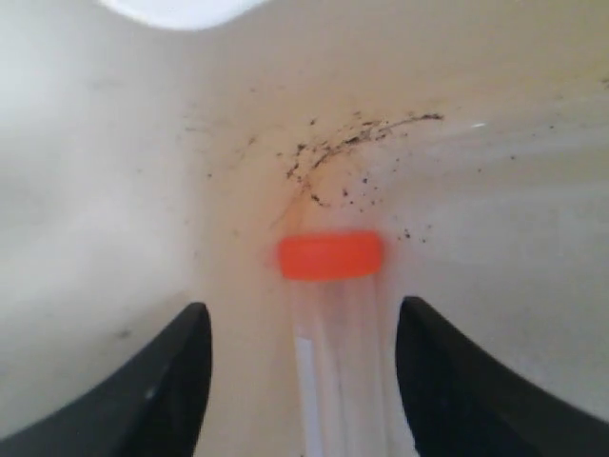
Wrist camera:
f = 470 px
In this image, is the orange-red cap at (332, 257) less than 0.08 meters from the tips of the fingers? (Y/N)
Y
